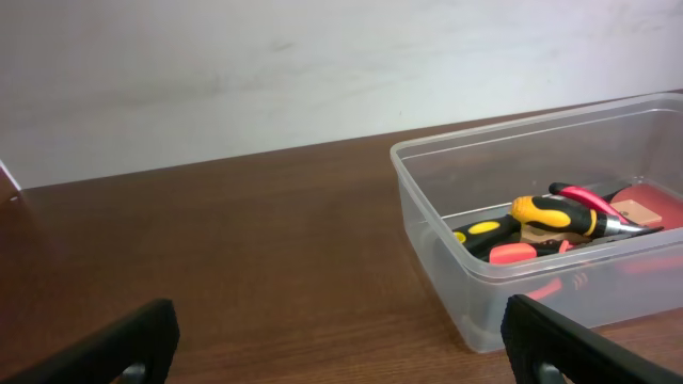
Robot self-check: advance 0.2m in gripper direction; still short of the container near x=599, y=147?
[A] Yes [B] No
[A]

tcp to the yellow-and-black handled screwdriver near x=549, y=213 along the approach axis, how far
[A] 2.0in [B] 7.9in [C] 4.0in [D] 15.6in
[B]

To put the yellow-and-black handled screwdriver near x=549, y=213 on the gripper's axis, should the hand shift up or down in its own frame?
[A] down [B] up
[A]

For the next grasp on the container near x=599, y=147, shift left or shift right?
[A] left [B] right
[B]

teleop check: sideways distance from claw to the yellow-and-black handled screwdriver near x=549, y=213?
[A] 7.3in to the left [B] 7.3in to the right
[B]

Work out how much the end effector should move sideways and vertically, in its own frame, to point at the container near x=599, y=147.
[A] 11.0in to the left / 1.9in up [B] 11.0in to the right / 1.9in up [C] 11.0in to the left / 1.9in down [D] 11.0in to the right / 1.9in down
[D]

